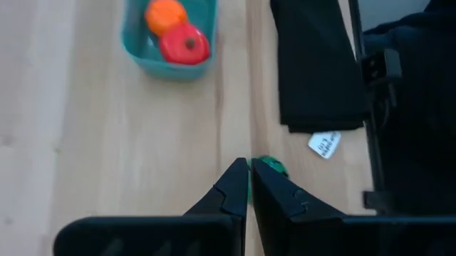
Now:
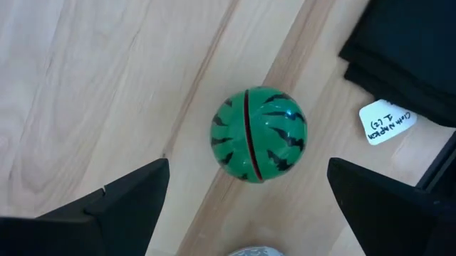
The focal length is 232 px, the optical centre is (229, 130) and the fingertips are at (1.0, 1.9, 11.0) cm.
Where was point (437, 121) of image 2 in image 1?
[348, 130]
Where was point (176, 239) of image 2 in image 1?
out of view
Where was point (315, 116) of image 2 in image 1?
[288, 159]
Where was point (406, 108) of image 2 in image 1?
[329, 130]
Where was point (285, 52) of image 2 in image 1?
[253, 135]
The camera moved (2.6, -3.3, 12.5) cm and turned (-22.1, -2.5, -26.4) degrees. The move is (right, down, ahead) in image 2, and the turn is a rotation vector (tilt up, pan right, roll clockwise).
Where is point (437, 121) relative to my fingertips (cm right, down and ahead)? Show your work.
In image 1: (348, 130)
Lens distortion: small
Corrected for the turn = (348, 130) rotated by (22.1, 2.5, 26.4) degrees = (372, 99)
Disparity in x = 372 - 437 = -65 px
Pixels from centre = 372 - 229 = 143 px
Depth = (focal length * move right - pixels from centre * move ahead) / disparity = (232 * 2.6 - 143 * 12.5) / (-65) = (603.2 - 1787.5) / (-65) = -1184.3 / (-65) = 18.2 cm
Right of the camera ~ 16.5 cm
Down from the camera ~ -0.7 cm
From the fingertips = (right, down, depth) - fingertips = (16.5, -0.7, 18.2) - (1.0, 1.9, 11.0) = (15.5, -2.6, 7.2) cm
Between the fingers? no
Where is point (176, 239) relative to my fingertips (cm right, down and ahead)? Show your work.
In image 1: out of view, so can't triangulate
Estimated depth ~ 19.9 cm
Right of the camera = (x - centre x) * depth / focal length = (176 - 229) * 19.9 / 232 = -4.5 cm
Down from the camera = (y - centre y) * depth / focal length = (239 - 130) * 19.9 / 232 = 9.3 cm
From the fingertips = (right, down, depth) - fingertips = (-4.5, 9.3, 19.9) - (1.0, 1.9, 11.0) = (-5.5, 7.4, 8.9) cm
Between the fingers? no
